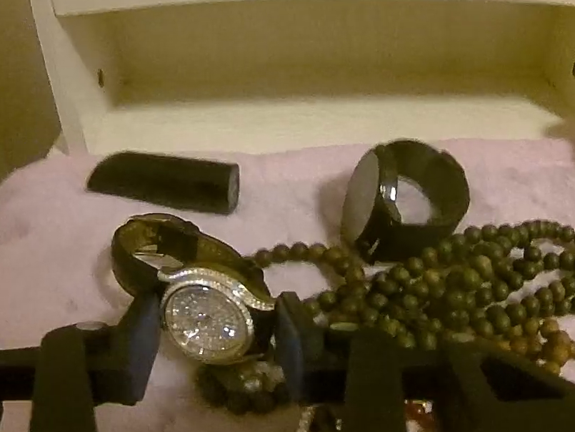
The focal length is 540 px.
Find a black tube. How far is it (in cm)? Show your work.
Location: (163, 182)
Opposite edges: (90, 172), (239, 190)
Size in pixels = √((239 - 90)² + (190 - 172)²) = 150 px
Physical size ≈ 7.3 cm
Depth = focal length · physical size / size in pixels = 540 · 7.3 / 150 = 26.3 cm
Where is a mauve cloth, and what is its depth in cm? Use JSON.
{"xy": [48, 264], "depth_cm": 21.9}
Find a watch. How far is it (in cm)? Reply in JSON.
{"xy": [208, 320], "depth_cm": 13.8}
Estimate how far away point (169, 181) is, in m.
0.243
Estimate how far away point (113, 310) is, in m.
0.198
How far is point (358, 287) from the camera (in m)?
0.189
